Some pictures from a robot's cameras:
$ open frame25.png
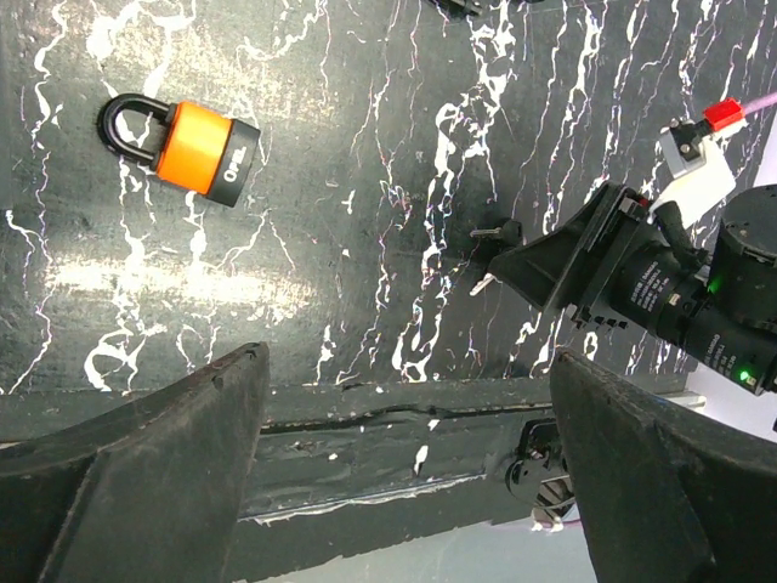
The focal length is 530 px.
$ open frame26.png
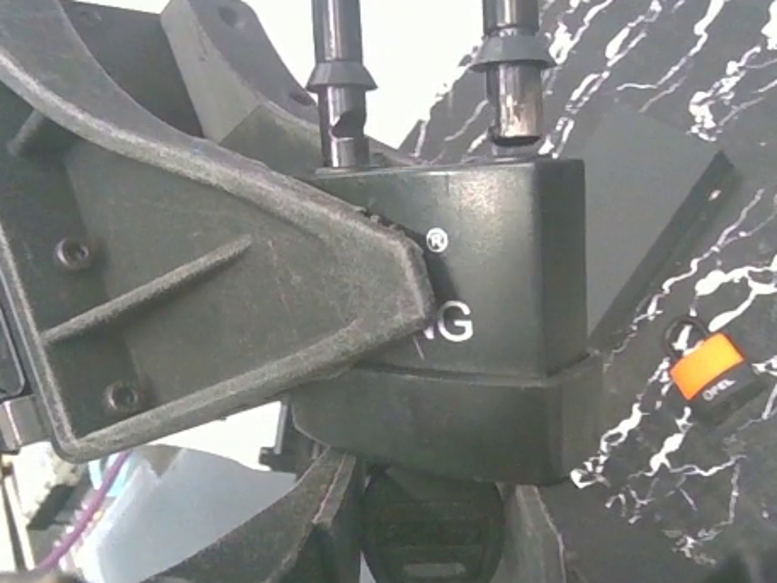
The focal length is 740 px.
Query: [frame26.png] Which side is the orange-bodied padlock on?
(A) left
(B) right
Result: (B)
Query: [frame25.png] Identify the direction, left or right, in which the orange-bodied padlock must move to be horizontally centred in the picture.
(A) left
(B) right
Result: (B)
